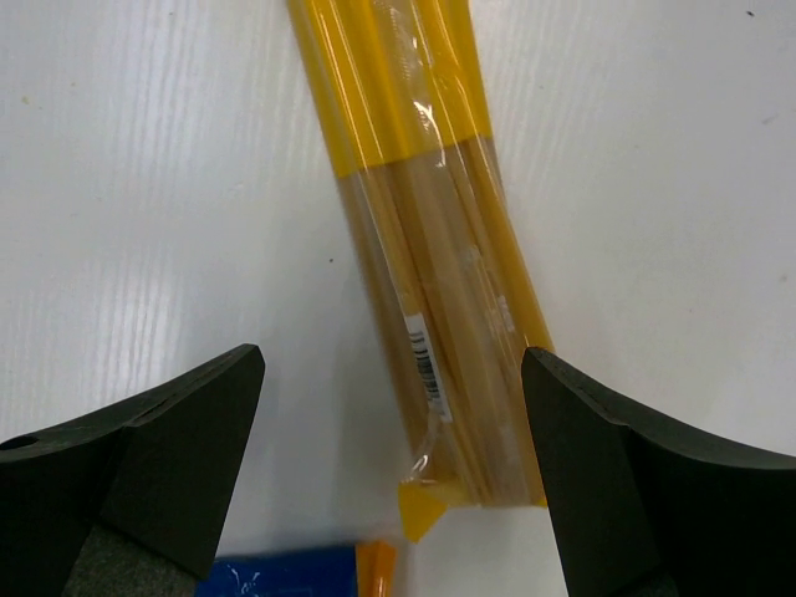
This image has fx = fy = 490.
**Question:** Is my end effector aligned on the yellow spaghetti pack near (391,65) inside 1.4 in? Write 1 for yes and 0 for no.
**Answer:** 0

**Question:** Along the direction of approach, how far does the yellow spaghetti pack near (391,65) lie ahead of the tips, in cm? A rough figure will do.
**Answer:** About 8 cm.

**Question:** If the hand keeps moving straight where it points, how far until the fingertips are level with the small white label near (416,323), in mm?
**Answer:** The small white label near (416,323) is 14 mm ahead.

